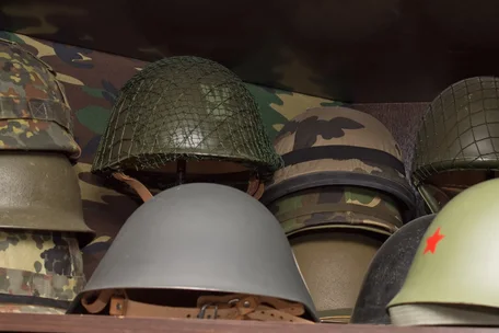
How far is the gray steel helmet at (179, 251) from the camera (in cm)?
136.1
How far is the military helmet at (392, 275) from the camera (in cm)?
153.4
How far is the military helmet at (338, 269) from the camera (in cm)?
185.4
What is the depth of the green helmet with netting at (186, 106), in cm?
175.5
